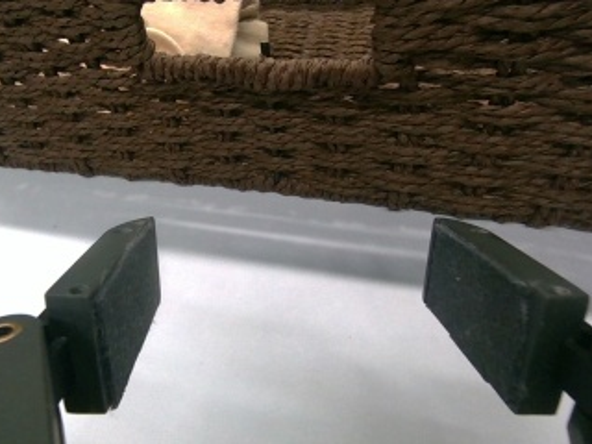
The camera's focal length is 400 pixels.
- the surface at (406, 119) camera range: 14.7 cm
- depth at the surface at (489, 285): 8.0 cm
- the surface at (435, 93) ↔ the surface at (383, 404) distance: 9.9 cm
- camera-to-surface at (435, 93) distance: 13.7 cm
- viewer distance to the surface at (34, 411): 4.7 cm
